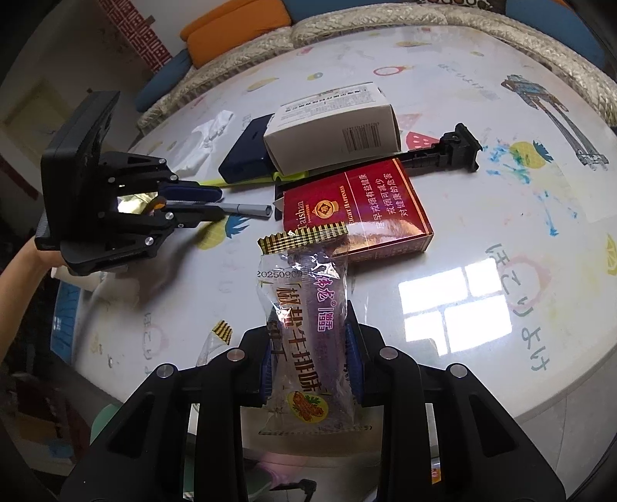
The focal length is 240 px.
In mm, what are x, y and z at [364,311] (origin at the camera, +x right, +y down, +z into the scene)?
(29, 33, 125)

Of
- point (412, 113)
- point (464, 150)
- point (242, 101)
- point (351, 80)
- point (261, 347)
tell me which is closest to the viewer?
point (261, 347)

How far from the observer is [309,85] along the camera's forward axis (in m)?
0.271

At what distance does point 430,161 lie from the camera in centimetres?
14.1

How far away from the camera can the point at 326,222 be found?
119mm

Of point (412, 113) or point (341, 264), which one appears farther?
point (412, 113)

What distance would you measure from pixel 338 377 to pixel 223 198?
0.612ft

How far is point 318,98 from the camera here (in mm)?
163

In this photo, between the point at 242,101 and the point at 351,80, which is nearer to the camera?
the point at 351,80

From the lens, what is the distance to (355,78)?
0.803 ft

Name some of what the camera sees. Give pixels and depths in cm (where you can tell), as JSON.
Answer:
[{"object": "clear purple-printed snack wrapper", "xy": [307, 324]}, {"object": "white patterned desk", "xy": [482, 239], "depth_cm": 11.6}]

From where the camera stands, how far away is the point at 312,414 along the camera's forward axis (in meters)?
0.084

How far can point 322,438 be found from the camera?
0.099m

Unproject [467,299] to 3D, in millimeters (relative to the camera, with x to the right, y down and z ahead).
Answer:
(85, 26, 106)

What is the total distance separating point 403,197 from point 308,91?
240 millimetres

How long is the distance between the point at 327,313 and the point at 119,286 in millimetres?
289

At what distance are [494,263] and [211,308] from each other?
192mm

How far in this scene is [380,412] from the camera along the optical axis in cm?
9.7
